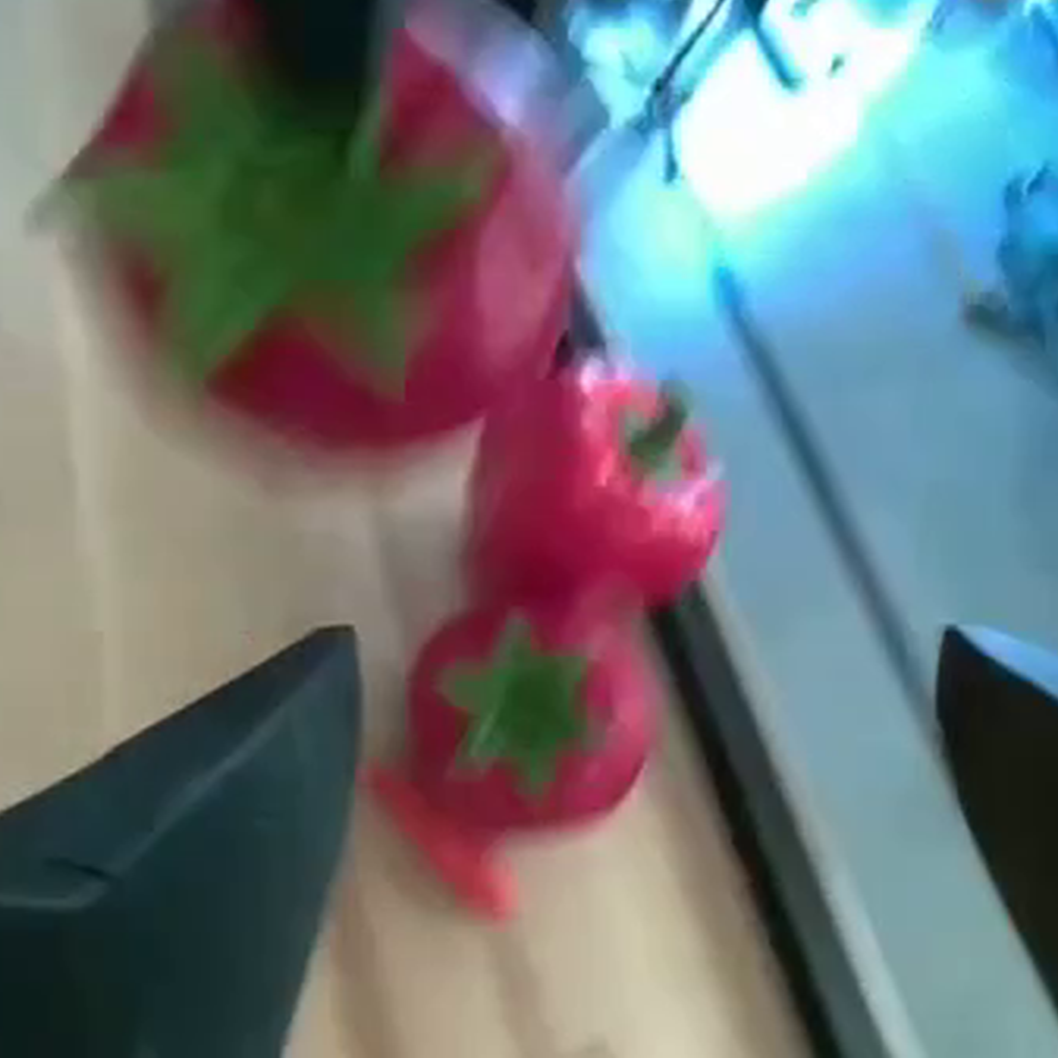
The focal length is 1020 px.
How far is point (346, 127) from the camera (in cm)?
11.9
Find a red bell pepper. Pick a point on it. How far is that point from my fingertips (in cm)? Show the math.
Where the fingertips would meet: at (676, 670), depth ≈ 10.9 cm
Red bell pepper: at (594, 472), depth ≈ 29.5 cm
Forward = object depth − fingertip depth = 29.5 − 10.9 = 18.6 cm
Right of the fingertips ≈ -0.5 cm
Down from the fingertips ≈ -2.6 cm
Straight-line distance = √(forward² + right² + down²) = √(18.6² + (-0.5)² + (-2.6)²) = 18.8 cm
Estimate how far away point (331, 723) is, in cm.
9.0
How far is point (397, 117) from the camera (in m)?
0.121
